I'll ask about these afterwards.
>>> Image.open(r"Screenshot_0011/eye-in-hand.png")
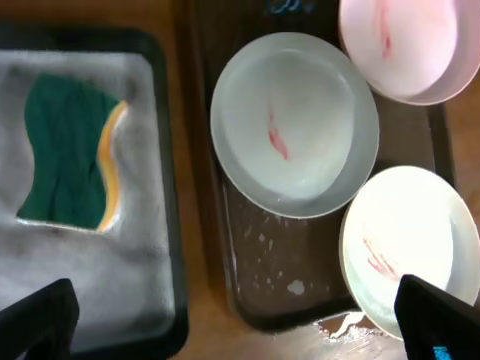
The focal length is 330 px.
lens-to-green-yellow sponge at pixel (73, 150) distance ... 26 centimetres
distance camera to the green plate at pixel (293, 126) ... 34 centimetres
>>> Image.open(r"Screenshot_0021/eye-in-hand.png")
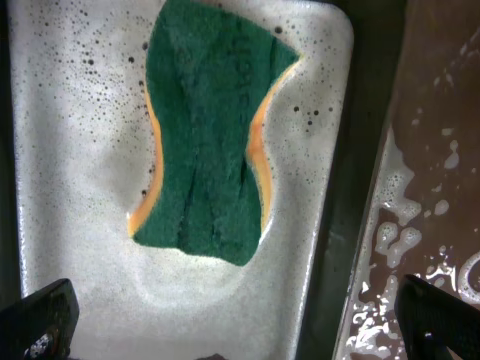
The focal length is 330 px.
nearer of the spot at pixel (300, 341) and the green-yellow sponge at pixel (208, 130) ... the green-yellow sponge at pixel (208, 130)
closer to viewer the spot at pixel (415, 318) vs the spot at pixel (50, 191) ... the spot at pixel (415, 318)
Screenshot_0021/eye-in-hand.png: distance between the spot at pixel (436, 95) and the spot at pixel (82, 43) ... 20 centimetres
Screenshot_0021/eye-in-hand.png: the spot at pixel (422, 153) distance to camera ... 19 centimetres
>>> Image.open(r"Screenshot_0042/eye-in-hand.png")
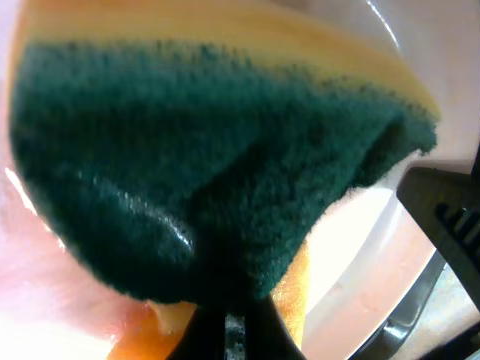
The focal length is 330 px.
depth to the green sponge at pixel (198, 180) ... 8 centimetres
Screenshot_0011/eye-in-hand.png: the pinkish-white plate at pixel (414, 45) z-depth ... 40 centimetres
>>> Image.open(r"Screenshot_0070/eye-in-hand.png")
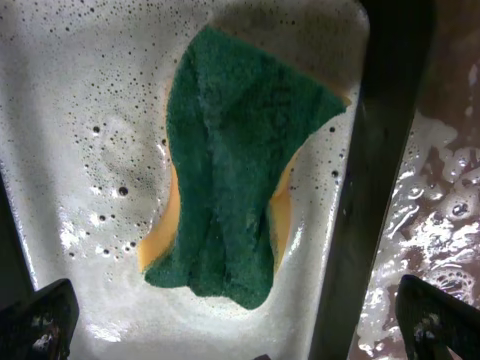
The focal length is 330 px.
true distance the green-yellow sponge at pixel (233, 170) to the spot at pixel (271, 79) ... 4 centimetres
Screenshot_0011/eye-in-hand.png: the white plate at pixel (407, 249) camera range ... 37 centimetres
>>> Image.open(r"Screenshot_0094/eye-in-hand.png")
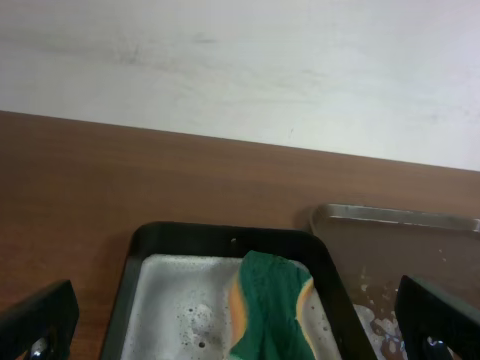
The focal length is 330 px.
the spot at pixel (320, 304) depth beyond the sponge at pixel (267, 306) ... 4 centimetres
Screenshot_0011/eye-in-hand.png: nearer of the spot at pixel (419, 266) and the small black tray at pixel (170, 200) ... the small black tray at pixel (170, 200)
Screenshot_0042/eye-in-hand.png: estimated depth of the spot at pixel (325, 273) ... 15 centimetres
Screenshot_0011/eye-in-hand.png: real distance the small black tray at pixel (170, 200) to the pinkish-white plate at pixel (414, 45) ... 35 centimetres
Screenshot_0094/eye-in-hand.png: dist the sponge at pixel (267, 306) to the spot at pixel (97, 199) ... 25 centimetres
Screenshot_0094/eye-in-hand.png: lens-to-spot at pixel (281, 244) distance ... 34 centimetres
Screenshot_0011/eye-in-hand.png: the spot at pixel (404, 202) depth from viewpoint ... 38 centimetres
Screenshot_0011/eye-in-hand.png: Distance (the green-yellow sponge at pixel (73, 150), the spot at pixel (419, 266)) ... 38 centimetres
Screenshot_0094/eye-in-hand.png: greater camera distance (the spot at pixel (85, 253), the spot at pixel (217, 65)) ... the spot at pixel (217, 65)
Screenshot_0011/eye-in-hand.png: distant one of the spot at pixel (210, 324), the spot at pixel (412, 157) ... the spot at pixel (412, 157)
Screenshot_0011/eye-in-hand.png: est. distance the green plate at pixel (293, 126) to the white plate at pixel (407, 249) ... 20 centimetres
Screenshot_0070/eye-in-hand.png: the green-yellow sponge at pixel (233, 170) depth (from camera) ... 13 centimetres
